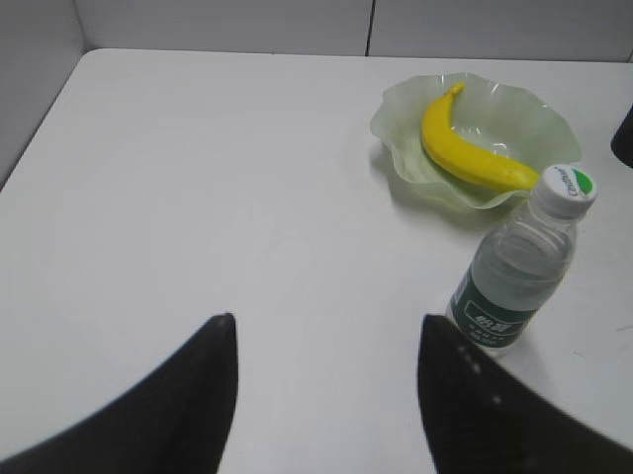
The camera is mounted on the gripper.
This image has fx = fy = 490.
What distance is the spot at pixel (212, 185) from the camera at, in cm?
50.9 centimetres

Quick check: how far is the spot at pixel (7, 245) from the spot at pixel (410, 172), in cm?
39.8 centimetres

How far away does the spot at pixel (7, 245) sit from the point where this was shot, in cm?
44.3 centimetres

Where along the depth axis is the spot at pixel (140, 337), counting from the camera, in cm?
38.6 centimetres

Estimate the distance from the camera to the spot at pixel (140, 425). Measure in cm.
7.2 centimetres

